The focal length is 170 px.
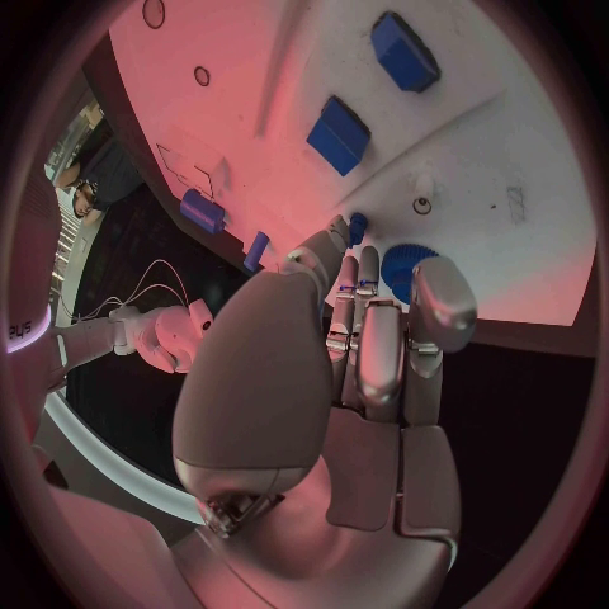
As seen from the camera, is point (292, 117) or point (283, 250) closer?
point (292, 117)

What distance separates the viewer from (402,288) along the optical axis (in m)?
0.123

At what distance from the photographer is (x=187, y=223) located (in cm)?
37.8

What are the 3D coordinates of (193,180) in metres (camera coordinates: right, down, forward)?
(-0.115, -0.102, 0.136)

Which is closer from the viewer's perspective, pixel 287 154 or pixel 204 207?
pixel 287 154

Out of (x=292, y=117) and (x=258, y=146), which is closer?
(x=292, y=117)

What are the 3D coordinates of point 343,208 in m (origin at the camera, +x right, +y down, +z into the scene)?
(0.028, -0.057, 0.117)

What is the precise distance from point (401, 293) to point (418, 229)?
49 mm

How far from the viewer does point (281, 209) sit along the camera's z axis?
6.03 inches

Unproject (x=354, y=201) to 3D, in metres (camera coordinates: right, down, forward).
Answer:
(0.033, -0.056, 0.106)

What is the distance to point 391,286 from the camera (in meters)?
0.140

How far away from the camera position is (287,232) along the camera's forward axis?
0.572ft

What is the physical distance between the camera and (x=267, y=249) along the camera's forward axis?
0.222 metres

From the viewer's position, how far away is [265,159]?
106mm

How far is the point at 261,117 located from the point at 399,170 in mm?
80

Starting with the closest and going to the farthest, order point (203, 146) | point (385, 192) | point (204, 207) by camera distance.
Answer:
point (385, 192), point (203, 146), point (204, 207)

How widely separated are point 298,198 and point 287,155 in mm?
37

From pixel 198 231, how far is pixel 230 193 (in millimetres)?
306

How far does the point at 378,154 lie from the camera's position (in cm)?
6.4

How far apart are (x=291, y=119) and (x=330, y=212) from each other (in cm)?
6.7

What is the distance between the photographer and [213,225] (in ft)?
0.628

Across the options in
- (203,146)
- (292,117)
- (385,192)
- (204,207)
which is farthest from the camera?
(204,207)

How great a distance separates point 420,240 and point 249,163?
0.137 m
